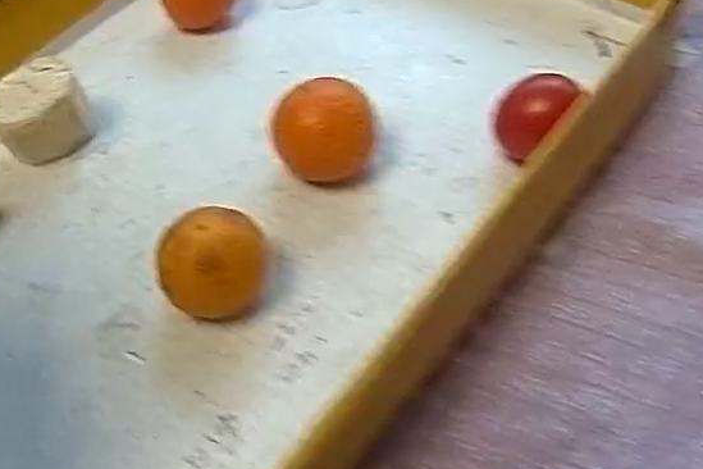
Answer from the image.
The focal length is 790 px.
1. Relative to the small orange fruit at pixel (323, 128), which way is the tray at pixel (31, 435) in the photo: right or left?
left
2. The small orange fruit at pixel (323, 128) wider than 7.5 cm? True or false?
false
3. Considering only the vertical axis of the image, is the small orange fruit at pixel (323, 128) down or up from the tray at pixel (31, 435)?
up
